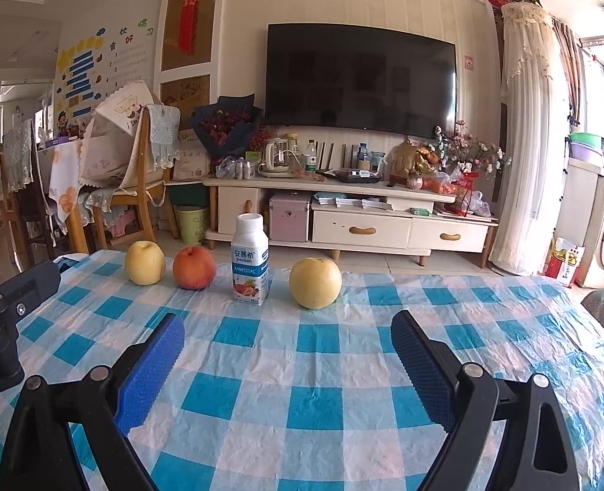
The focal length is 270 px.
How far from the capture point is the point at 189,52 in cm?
142.4

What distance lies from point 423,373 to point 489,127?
203.1cm

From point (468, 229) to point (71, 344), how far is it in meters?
1.783

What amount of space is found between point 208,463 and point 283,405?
0.101 m

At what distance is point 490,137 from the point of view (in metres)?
1.443

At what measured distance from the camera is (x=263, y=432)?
21.5cm

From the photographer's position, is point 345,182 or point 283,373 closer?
point 283,373

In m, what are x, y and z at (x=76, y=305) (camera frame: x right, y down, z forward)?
(-0.393, 0.108, 0.346)

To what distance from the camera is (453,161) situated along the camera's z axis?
57.83 inches

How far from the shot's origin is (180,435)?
0.195 metres

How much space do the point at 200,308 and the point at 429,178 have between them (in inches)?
58.24

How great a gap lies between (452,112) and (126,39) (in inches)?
100.57

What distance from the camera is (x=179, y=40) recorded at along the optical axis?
138.3 centimetres

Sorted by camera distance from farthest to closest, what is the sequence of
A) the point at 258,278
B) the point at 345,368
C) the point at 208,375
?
the point at 258,278 → the point at 345,368 → the point at 208,375

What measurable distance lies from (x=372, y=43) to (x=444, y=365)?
1.806 m

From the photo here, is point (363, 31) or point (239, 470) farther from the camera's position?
point (363, 31)

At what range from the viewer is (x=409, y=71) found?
1.335m

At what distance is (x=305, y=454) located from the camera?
0.194 m

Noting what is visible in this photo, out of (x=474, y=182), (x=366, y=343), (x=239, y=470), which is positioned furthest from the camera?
(x=474, y=182)

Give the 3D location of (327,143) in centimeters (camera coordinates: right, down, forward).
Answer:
(16.9, -64.1, 163.3)

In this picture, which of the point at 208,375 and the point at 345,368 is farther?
the point at 345,368

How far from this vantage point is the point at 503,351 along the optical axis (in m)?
0.296

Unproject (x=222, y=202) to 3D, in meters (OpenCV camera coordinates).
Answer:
(-0.458, -0.246, 1.514)
